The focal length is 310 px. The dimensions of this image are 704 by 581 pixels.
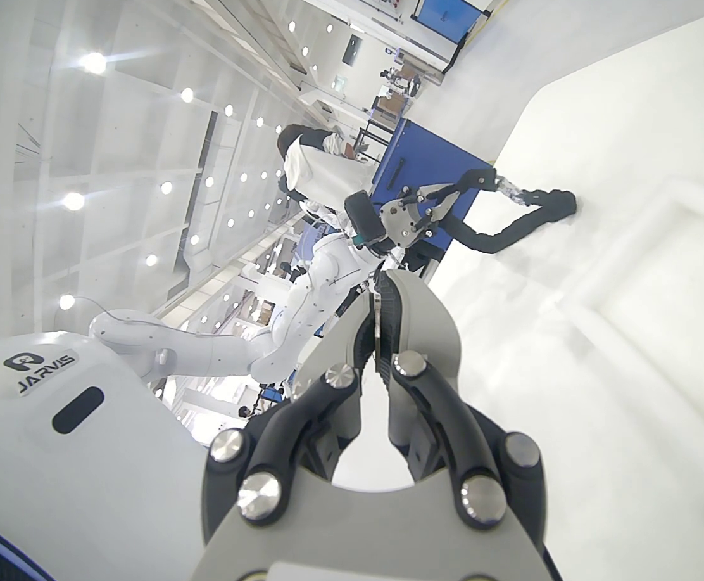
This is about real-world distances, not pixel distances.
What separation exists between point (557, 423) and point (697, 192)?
24.3cm

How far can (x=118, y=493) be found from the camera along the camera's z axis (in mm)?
327

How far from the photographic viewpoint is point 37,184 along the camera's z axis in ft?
11.29

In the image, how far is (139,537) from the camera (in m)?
0.32

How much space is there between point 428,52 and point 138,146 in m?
4.57

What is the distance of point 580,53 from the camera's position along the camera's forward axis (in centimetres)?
166.4

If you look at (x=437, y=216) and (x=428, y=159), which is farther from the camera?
(x=428, y=159)

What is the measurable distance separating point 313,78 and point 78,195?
4674 mm

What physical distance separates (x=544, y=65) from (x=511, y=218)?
7.615 feet

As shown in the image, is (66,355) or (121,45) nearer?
(66,355)

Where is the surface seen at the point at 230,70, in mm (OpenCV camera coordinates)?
(-2207, -4031, 5554)

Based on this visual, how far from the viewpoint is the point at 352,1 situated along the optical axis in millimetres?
4168

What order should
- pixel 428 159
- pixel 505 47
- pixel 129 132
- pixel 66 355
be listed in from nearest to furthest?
1. pixel 66 355
2. pixel 428 159
3. pixel 505 47
4. pixel 129 132

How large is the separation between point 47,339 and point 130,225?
217.12 inches

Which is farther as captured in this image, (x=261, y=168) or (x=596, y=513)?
(x=261, y=168)

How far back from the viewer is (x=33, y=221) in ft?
11.54

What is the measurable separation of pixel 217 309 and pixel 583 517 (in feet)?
22.73

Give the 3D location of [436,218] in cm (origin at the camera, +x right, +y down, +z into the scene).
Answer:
(12.7, -10.3, 44.4)

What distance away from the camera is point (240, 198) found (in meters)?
6.68

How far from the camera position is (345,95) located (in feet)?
20.26

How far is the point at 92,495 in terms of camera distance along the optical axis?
1.019 feet

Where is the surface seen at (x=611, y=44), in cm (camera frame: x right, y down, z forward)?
(133.1, -126.9, 142.3)

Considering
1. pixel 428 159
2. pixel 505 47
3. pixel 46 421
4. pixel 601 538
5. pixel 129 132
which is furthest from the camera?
pixel 129 132
